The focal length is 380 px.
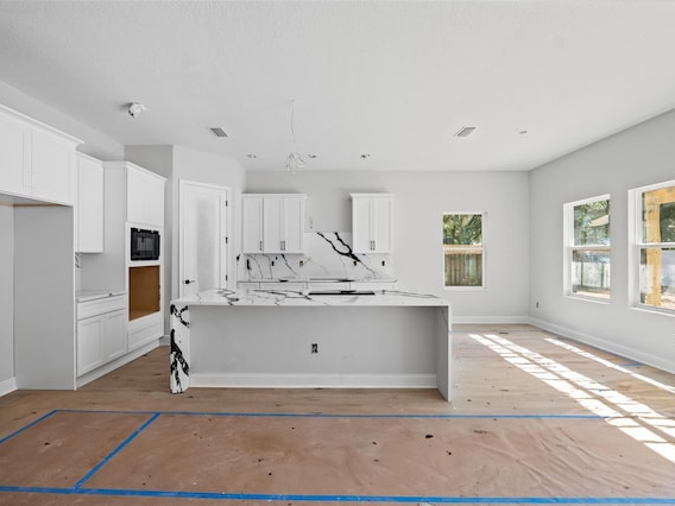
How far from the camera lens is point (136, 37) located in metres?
2.65

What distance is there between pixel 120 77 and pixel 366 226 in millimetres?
4202

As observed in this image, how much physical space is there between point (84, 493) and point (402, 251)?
5.62 meters

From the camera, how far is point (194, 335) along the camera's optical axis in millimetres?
3629

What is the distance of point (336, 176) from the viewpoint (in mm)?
6848

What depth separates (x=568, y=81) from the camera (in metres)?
3.34

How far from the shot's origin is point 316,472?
7.31 feet

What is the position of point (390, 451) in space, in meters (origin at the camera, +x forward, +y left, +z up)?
(2.45, -0.34, -1.27)

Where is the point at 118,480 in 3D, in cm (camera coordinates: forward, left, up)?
(213, 123, -127)

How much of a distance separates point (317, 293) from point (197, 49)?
7.63 ft

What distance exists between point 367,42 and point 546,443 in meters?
3.01

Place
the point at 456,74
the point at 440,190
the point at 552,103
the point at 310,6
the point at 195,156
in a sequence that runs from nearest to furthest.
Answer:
1. the point at 310,6
2. the point at 456,74
3. the point at 552,103
4. the point at 195,156
5. the point at 440,190

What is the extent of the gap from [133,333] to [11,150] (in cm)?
235

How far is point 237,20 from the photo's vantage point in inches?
97.1

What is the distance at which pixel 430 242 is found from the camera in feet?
22.7

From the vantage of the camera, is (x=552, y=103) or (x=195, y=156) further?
(x=195, y=156)

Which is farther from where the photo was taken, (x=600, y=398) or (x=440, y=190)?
(x=440, y=190)

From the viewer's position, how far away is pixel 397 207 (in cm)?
689

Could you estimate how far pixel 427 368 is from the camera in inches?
143

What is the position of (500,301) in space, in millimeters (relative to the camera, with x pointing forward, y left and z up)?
(6934, -2932, -865)

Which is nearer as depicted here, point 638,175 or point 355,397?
point 355,397

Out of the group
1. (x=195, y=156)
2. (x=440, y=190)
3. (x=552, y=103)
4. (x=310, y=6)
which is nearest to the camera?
(x=310, y=6)

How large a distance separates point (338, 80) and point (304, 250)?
3655mm
